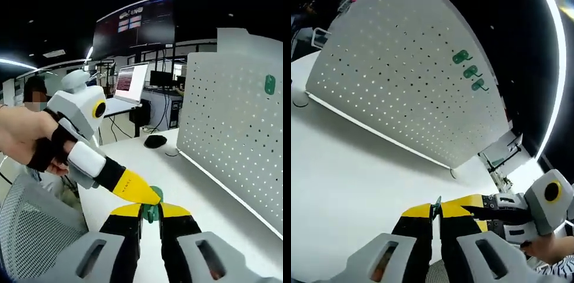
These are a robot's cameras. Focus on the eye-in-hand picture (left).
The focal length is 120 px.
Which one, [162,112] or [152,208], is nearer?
[152,208]

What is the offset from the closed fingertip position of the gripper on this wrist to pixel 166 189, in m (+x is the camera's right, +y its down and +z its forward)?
(0.048, 0.073, 0.189)

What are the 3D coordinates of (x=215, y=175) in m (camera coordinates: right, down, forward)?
(0.229, 0.103, 0.329)

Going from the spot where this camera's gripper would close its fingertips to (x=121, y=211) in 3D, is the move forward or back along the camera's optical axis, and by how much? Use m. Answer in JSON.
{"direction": "back", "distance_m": 0.042}

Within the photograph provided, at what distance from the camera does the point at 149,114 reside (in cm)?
264.6

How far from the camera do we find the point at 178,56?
347.0cm

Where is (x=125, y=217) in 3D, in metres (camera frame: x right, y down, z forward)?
(-0.012, 0.053, 0.075)

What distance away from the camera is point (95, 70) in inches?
169.83

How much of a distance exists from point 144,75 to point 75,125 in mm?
577

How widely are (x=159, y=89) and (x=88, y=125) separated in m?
2.940

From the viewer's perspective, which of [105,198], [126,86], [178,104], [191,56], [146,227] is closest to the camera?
[146,227]

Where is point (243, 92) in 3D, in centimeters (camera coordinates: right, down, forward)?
(23.5, -11.9, 20.2)

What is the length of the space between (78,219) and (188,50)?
4.530 meters

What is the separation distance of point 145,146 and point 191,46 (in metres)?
4.163

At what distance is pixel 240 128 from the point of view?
0.233m

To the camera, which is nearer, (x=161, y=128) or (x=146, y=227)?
(x=146, y=227)

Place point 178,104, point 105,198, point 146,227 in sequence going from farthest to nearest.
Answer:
point 178,104, point 105,198, point 146,227

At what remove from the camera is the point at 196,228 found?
58 mm

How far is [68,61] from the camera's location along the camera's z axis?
413.7cm

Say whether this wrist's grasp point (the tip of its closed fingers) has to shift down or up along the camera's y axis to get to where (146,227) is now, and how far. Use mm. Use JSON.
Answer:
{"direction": "down", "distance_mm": 125}

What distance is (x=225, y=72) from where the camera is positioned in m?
0.227

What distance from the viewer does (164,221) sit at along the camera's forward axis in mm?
71

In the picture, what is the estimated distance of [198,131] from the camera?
36.8 cm

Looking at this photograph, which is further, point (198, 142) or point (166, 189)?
point (198, 142)

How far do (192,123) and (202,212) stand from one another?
275 mm

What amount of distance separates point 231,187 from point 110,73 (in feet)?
12.710

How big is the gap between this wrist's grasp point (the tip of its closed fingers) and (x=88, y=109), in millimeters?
129
